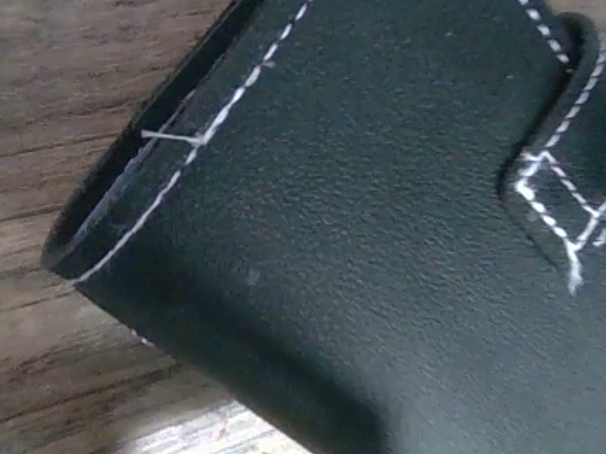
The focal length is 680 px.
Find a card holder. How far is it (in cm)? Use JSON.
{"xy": [389, 213], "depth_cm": 9.0}
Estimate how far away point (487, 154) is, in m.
0.096
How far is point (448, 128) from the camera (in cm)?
9.2
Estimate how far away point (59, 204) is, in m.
0.089
